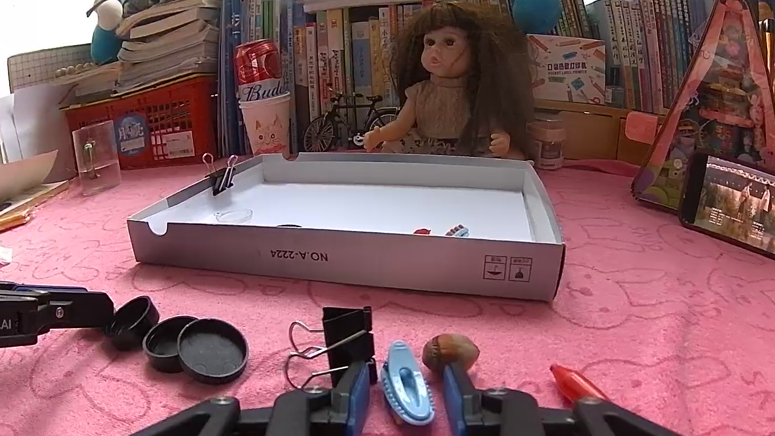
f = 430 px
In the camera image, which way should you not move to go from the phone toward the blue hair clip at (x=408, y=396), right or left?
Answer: Right
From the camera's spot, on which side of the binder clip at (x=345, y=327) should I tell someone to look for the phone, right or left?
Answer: Right
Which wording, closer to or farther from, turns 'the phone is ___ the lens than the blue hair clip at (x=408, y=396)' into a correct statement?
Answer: Farther from
